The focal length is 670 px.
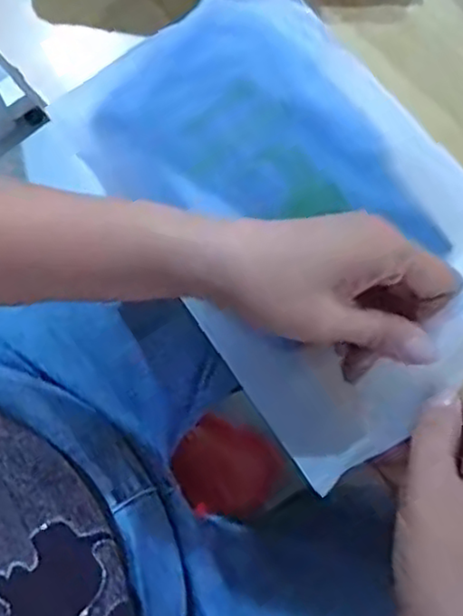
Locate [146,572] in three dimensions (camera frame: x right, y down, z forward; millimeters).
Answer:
(-53, 159, 419)

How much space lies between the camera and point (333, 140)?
35.9 cm

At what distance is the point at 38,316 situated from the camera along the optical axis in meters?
0.48

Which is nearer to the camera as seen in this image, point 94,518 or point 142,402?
point 94,518

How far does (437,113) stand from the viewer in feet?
1.37

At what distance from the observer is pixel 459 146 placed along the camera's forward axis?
1.352 feet

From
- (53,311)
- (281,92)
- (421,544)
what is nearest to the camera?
(421,544)

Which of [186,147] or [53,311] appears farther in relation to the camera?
[53,311]

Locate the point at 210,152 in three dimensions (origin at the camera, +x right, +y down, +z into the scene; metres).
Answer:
(-0.012, -0.087, 0.362)

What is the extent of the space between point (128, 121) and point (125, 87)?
0.068 ft

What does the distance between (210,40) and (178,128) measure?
0.05 metres

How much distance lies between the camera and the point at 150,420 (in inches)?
20.34

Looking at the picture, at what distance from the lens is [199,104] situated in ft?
1.19

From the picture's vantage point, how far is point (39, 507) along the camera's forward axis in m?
0.34

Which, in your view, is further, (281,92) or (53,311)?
(53,311)

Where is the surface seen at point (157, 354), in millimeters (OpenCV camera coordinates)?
(-58, 34, 517)

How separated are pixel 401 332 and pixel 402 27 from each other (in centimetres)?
23.2

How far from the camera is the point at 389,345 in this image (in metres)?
0.31

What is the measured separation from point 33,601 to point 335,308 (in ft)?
0.56

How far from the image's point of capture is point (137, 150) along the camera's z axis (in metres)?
0.38

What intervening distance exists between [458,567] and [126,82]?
29.6 cm

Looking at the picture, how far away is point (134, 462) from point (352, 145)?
254mm

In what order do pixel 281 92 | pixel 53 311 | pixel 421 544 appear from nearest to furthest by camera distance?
pixel 421 544
pixel 281 92
pixel 53 311
